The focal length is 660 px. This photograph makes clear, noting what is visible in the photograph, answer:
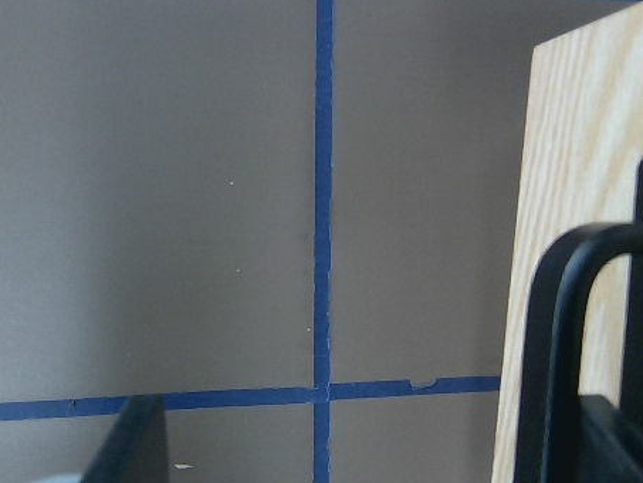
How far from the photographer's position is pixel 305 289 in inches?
14.97

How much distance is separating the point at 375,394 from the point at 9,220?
0.225 metres

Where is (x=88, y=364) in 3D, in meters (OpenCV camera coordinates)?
(-0.128, 0.067, 0.362)

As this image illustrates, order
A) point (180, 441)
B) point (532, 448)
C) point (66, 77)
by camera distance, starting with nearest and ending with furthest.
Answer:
point (532, 448)
point (66, 77)
point (180, 441)

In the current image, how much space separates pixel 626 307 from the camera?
169 mm

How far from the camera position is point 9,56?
0.342 metres

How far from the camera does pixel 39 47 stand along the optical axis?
0.344 metres

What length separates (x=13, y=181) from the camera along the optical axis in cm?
34.8

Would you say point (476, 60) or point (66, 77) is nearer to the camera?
point (66, 77)

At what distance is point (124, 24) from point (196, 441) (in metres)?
0.232

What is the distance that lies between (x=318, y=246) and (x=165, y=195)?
9.0 cm

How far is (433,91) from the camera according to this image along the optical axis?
38.3cm

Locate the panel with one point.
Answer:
[588, 142]

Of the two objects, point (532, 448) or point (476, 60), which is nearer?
point (532, 448)

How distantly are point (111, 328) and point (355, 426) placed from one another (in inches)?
5.98

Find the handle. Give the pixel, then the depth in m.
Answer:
(559, 382), 0.135 m

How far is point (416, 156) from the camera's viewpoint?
0.385 meters

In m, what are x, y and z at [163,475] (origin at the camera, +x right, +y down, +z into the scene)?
(-0.034, 0.051, 0.142)

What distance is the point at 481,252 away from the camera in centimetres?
39.7
